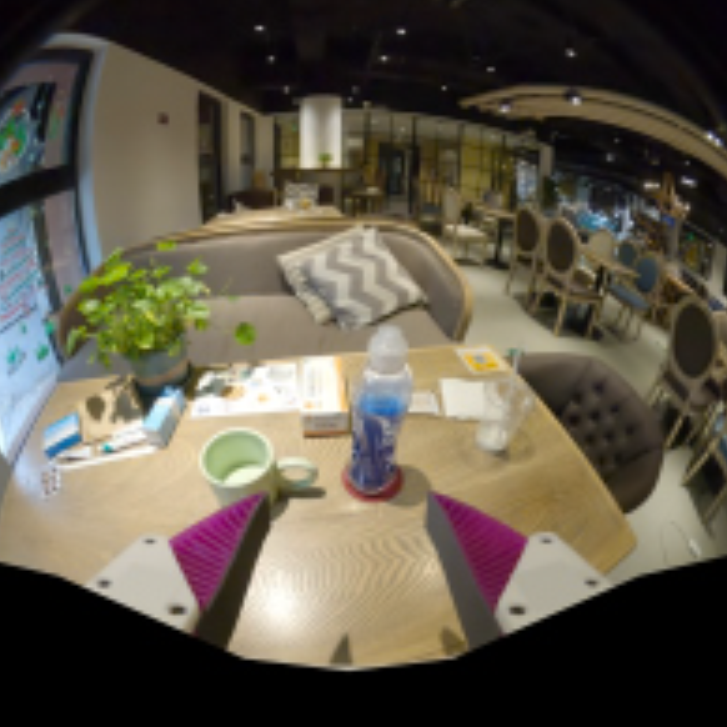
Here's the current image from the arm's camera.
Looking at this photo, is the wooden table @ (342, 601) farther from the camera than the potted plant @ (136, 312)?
No

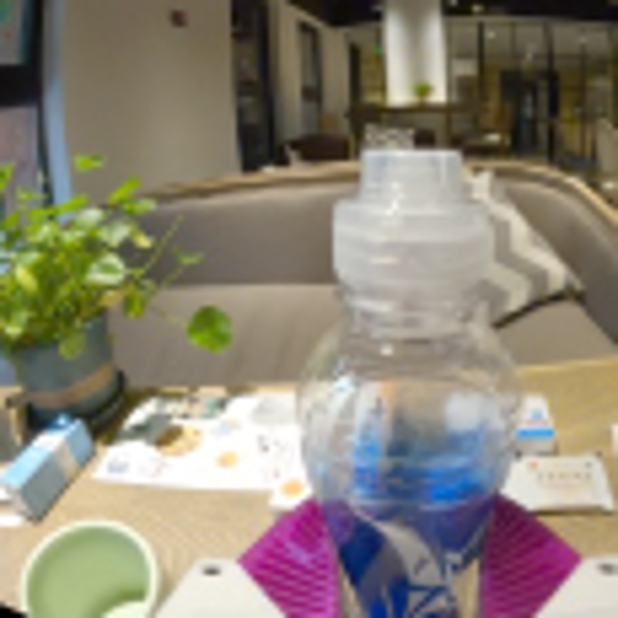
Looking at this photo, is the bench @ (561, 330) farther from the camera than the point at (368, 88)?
No

